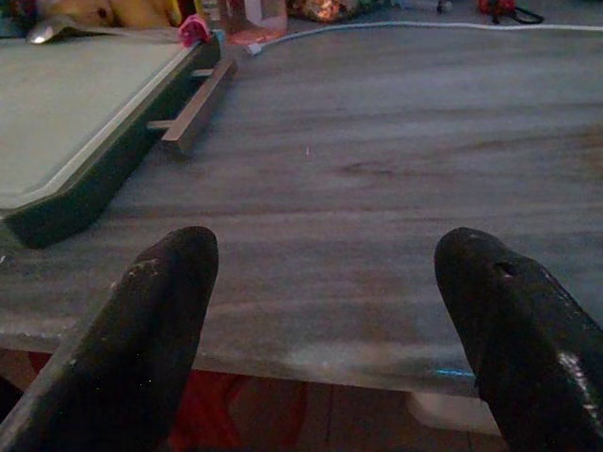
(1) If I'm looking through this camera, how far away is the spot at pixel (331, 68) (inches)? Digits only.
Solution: 13.5
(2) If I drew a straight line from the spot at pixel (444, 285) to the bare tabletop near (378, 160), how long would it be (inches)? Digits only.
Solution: 5.5
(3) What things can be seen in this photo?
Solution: There are two dark gripper fingers, a streaked tabletop, a pale board or tray with a dark green edge and a metal handle, a white cable, and some items along the back.
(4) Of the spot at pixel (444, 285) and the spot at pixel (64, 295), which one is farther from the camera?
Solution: spot at pixel (64, 295)
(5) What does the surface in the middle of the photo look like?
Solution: It is a greyish tabletop with streaks running across it, like marble or wood grain.
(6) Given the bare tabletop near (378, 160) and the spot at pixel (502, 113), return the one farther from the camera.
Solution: spot at pixel (502, 113)
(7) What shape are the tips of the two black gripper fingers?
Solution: The tips are rounded.
